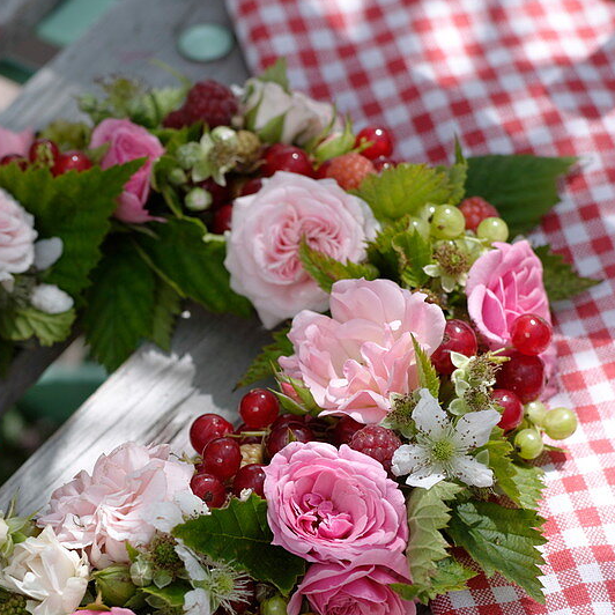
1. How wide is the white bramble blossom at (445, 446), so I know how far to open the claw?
about 41 mm
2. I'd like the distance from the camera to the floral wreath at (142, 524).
about 653 mm
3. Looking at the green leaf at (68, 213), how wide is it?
about 44 mm
